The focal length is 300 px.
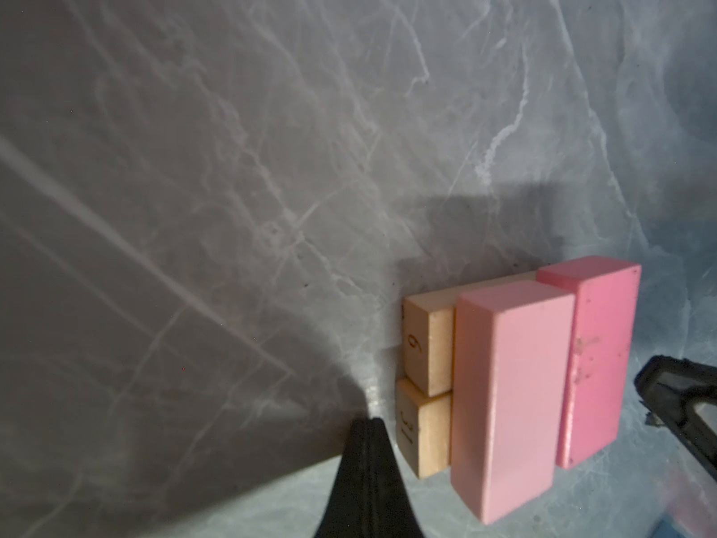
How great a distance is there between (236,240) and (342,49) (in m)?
0.051

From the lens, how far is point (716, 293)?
18.3 centimetres

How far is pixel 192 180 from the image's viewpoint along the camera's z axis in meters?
0.068

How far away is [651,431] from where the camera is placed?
18.6 cm

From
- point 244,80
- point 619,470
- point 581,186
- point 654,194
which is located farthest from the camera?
point 619,470

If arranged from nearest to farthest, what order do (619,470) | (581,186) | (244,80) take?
(244,80) < (581,186) < (619,470)

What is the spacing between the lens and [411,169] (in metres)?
0.087

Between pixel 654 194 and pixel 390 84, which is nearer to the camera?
pixel 390 84

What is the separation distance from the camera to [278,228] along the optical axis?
77 millimetres

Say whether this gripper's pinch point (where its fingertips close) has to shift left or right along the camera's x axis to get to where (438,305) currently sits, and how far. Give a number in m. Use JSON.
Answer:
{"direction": "right", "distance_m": 0.020}

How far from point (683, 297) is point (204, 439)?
244 mm

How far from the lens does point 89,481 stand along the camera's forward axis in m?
0.073

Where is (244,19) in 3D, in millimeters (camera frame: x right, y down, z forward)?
(-25, -51, 65)

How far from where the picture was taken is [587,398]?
93 mm

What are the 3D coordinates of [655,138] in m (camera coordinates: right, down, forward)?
(0.132, -0.054, 0.129)

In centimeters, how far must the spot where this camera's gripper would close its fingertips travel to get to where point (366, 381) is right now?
1.6

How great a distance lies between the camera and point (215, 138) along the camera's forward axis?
6.8cm

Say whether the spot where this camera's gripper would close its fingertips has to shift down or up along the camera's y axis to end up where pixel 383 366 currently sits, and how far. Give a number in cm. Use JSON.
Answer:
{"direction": "up", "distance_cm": 2.0}

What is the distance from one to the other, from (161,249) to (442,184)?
7.7 cm

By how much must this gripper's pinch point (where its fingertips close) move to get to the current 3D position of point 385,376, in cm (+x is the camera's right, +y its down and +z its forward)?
(0.6, -1.7, 0.4)

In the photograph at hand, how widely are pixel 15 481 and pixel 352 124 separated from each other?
10.6cm

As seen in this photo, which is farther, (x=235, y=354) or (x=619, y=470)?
(x=619, y=470)

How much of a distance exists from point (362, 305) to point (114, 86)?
0.237 feet

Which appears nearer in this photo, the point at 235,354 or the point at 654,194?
the point at 235,354

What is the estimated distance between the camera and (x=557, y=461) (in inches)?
3.77

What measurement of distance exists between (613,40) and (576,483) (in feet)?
0.646

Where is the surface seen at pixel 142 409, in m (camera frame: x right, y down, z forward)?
(-0.051, 0.031, 0.074)
